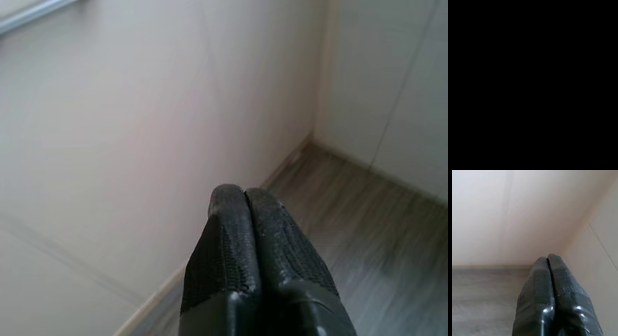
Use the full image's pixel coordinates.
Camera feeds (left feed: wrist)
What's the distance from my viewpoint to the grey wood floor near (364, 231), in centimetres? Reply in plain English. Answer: The distance between the lens and the grey wood floor near (364, 231) is 81.7 centimetres.
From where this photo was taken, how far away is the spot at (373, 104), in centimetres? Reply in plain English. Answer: The range from the camera to the spot at (373, 104) is 77.7 centimetres.
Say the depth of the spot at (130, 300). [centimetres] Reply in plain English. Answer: From where the picture was taken, the spot at (130, 300) is about 68.6 centimetres away.
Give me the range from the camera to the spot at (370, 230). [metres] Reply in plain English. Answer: The spot at (370, 230) lies at roughly 0.817 metres from the camera.
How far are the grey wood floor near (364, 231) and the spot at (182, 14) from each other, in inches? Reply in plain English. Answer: The grey wood floor near (364, 231) and the spot at (182, 14) are 29.1 inches apart.
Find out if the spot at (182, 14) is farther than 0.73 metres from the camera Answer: No
